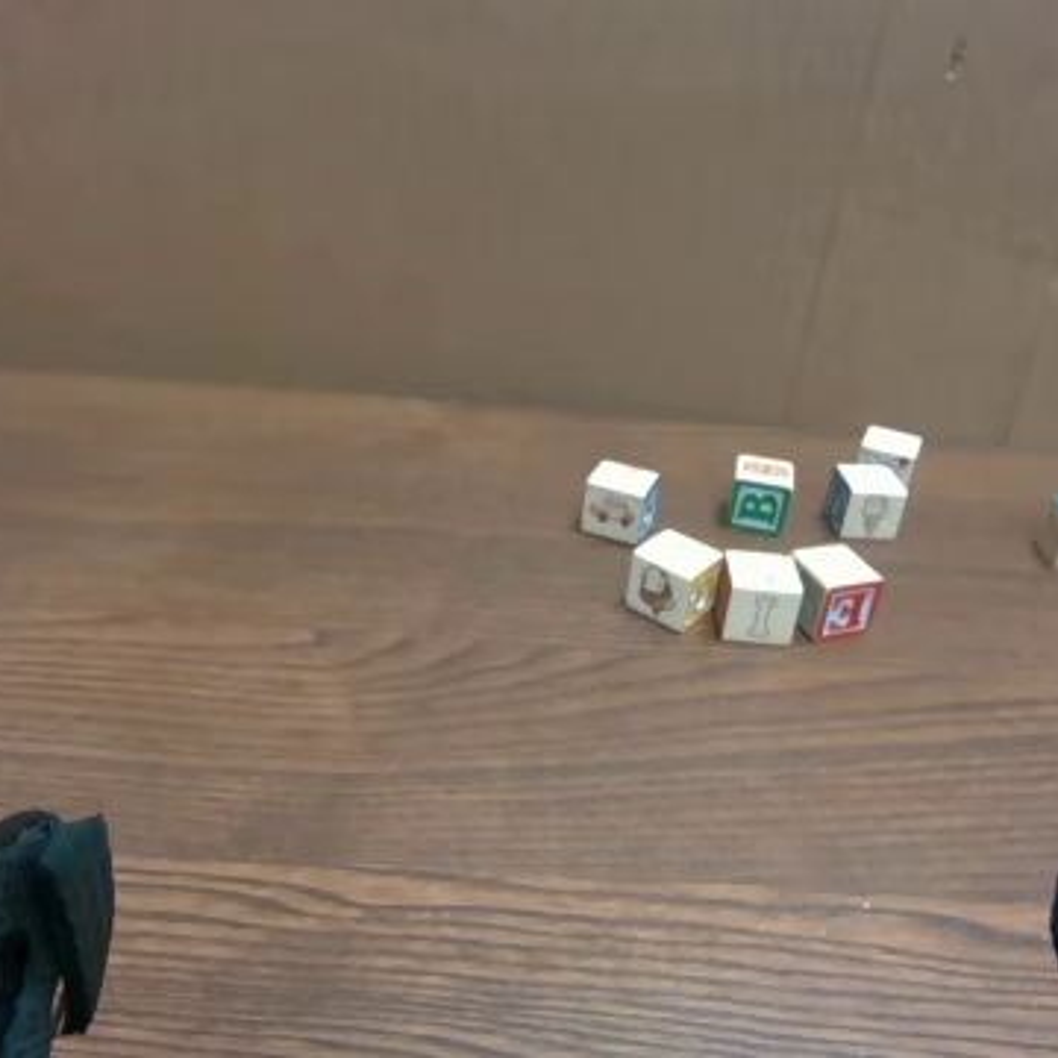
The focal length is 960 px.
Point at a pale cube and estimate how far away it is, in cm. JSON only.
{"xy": [671, 589], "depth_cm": 40.6}
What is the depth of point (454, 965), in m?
0.269
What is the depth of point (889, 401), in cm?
61.7
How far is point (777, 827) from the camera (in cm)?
32.4
